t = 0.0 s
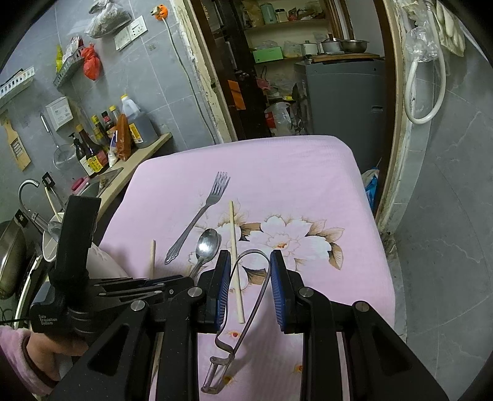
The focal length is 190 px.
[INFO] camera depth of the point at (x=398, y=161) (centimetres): 58.0
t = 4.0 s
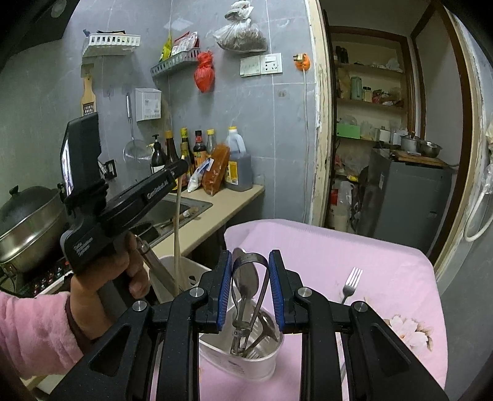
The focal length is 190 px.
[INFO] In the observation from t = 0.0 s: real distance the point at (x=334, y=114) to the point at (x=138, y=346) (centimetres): 109.2
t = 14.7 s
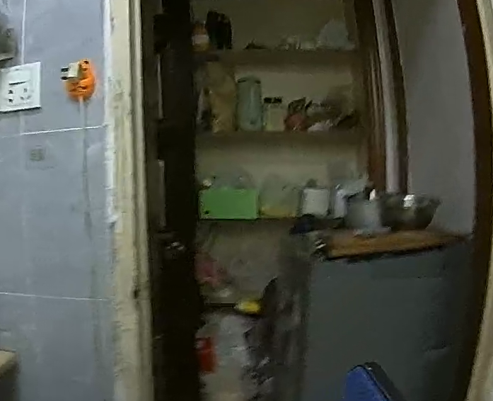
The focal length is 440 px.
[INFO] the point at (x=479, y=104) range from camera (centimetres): 78.1
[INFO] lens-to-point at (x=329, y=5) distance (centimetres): 201.7
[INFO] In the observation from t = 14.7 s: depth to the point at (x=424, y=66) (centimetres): 145.0
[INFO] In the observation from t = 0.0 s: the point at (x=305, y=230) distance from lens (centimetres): 22.5
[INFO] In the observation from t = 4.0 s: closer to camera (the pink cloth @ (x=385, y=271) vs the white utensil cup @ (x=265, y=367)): white utensil cup
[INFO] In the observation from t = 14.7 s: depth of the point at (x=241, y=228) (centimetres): 205.1
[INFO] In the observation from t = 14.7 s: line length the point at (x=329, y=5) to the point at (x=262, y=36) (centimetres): 39.0
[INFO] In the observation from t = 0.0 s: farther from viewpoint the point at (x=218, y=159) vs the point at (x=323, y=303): point at (x=218, y=159)
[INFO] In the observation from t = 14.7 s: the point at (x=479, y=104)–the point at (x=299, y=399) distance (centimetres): 86.8
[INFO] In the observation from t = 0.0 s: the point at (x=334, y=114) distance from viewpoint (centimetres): 84.5
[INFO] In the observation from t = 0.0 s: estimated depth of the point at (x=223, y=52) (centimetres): 100.1
